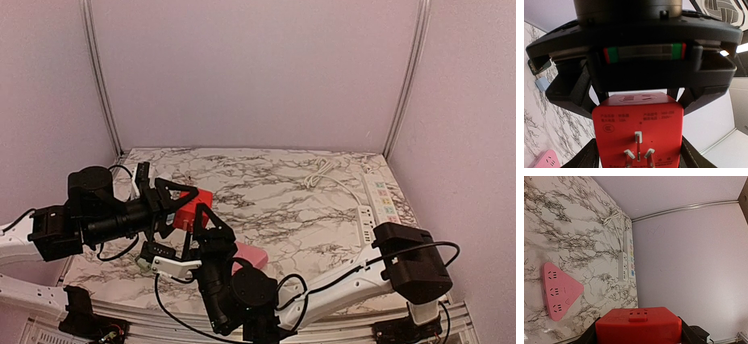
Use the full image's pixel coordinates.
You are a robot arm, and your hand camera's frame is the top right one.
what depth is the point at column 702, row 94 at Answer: around 5.4 cm
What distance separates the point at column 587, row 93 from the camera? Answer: around 7.3 cm
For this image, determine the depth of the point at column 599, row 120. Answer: around 7.5 cm
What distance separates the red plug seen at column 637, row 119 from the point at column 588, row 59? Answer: around 4.9 cm
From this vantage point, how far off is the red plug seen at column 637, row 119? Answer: around 7.4 cm
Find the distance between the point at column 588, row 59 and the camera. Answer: around 4.3 cm
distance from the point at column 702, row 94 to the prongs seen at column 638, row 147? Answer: around 5.1 cm
